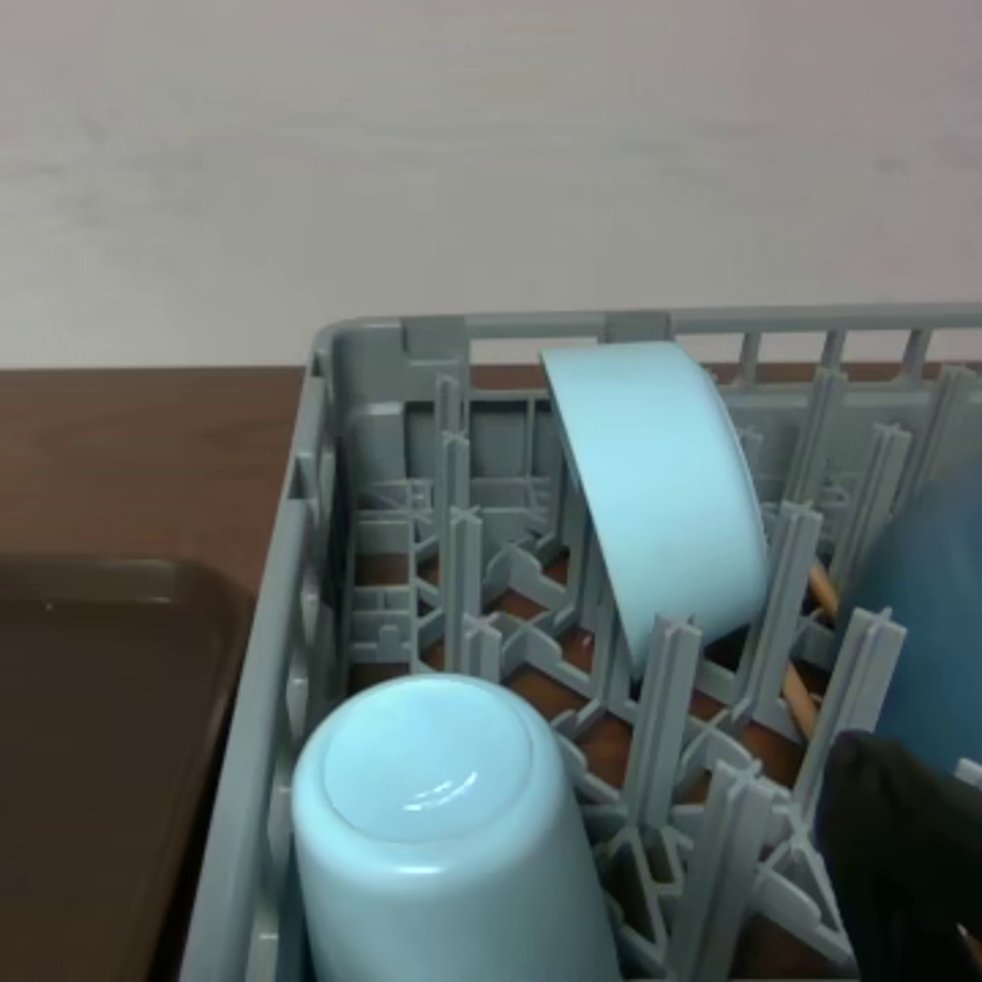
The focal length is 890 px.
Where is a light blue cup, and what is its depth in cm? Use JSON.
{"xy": [445, 863], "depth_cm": 15.9}
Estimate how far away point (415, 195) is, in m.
0.557
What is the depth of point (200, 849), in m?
0.284
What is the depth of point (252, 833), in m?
0.172
